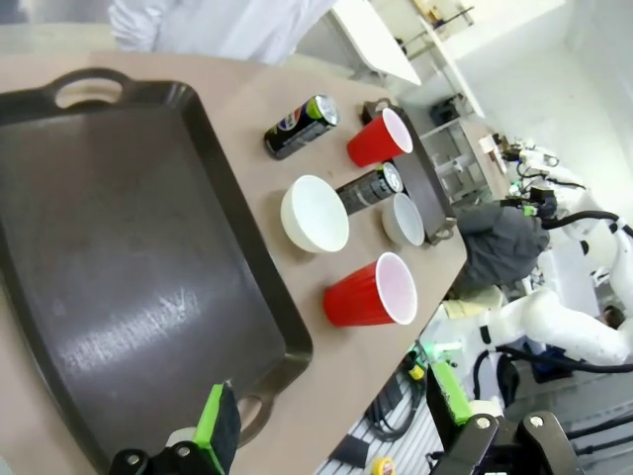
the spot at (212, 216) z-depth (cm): 38.2
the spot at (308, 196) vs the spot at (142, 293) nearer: spot at (142, 293)
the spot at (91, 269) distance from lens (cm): 27.5
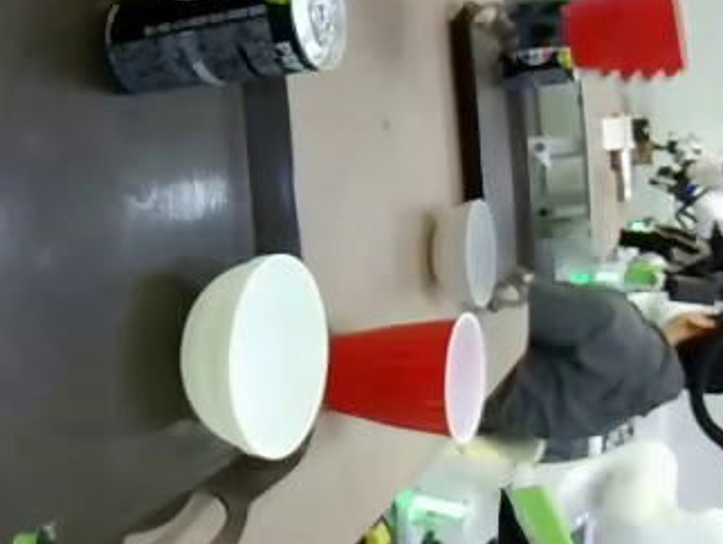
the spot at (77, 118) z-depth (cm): 38.3
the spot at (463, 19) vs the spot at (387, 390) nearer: spot at (387, 390)
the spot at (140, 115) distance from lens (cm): 42.4
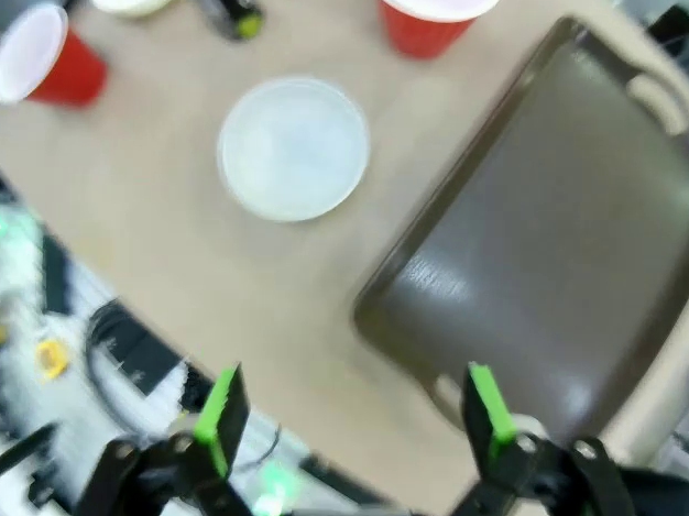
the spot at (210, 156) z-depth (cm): 34.7
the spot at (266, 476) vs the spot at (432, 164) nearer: spot at (432, 164)
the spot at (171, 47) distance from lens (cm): 34.5
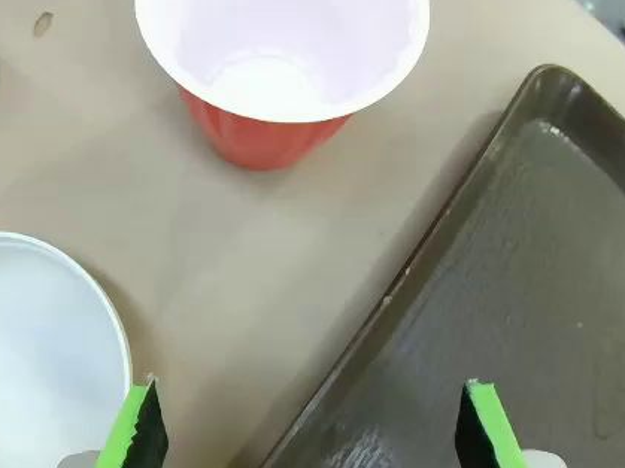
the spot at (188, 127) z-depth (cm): 26.2
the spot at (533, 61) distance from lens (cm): 29.8
